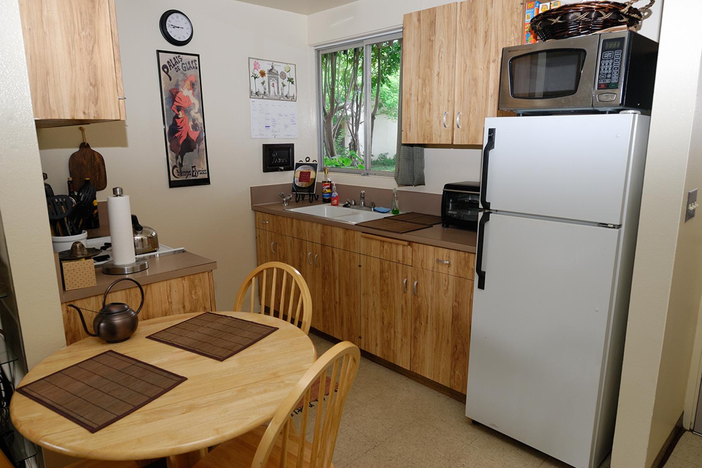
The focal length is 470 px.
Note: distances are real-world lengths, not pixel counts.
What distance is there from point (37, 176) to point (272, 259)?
2.30 m

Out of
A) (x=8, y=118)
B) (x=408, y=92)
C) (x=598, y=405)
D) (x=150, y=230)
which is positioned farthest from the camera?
(x=408, y=92)

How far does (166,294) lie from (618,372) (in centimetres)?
203

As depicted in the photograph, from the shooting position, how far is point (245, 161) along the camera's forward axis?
3.69 meters

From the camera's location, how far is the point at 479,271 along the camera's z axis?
2.27 m

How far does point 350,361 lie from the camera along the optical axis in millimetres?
1292

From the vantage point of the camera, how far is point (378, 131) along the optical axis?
3.70m

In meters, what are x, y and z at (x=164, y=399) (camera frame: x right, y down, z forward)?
(-0.52, 0.46, 1.30)

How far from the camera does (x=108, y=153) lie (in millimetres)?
2980

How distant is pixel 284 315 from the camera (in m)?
3.81

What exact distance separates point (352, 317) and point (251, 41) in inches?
87.4

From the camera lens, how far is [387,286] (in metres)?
2.90

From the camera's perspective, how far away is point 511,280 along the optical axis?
216 centimetres

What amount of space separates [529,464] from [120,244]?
209cm

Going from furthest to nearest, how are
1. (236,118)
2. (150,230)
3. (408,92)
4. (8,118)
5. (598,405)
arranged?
(236,118) > (408,92) > (150,230) > (598,405) > (8,118)

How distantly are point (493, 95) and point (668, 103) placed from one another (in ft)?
2.94

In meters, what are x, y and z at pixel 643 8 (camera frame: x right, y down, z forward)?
(1.28, -0.99, 2.06)

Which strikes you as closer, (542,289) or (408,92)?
(542,289)

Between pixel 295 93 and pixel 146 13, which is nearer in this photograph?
pixel 146 13

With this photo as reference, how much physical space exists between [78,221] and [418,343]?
203 centimetres

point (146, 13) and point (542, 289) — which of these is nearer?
point (542, 289)

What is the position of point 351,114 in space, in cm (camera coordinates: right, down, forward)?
(0, -99, 387)

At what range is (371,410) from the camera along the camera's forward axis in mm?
2615
